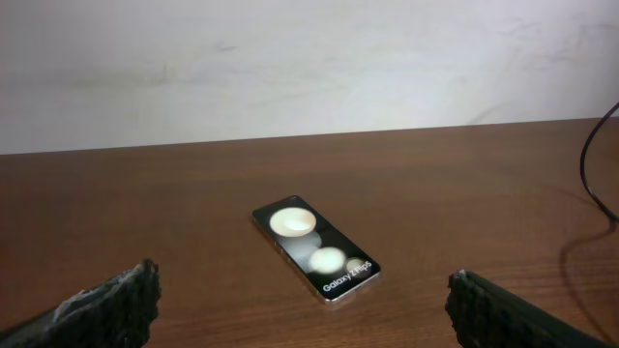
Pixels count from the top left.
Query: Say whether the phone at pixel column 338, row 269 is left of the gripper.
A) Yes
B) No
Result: B)
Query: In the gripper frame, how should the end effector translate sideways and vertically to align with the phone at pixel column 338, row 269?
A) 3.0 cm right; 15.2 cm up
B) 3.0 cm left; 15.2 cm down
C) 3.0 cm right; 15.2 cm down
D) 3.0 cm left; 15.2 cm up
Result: C)
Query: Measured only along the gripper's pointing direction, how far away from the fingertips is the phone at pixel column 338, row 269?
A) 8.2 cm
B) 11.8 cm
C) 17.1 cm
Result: C)
